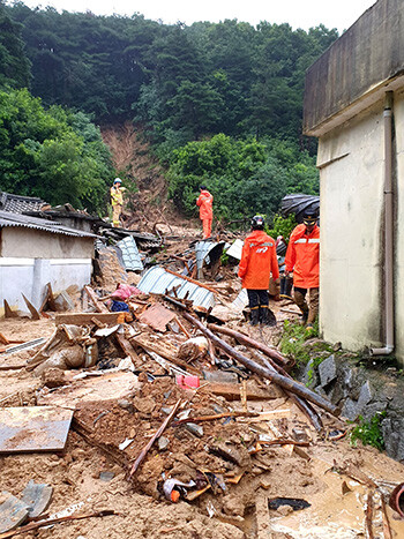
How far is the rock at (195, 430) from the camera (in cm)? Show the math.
Endpoints: (185, 426), (203, 432)
True span ~ 17.4 cm
Apparent span = sqrt((203 - 185)**2 + (432 - 426)**2) = 19 px
Focal length ~ 370 px
Distance from the camera = focal length * true span / apparent span = 370 * 17.4 / 19 = 338.8 cm
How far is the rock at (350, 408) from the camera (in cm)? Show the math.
Endpoints: (349, 397), (349, 420)
True span ~ 25.8 cm
Apparent span = 420 - 397 = 23 px
Distance from the camera = focal length * true span / apparent span = 370 * 25.8 / 23 = 415.0 cm
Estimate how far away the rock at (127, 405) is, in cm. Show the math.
Endpoints: (118, 405), (134, 405)
True span ~ 15.9 cm
Apparent span = 134 - 118 = 16 px
Distance from the camera = focal length * true span / apparent span = 370 * 15.9 / 16 = 367.7 cm
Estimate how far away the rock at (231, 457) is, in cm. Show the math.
Endpoints: (210, 445), (249, 464)
True span ~ 36.9 cm
Apparent span = sqrt((249 - 210)**2 + (464 - 445)**2) = 43 px
Distance from the camera = focal length * true span / apparent span = 370 * 36.9 / 43 = 317.5 cm
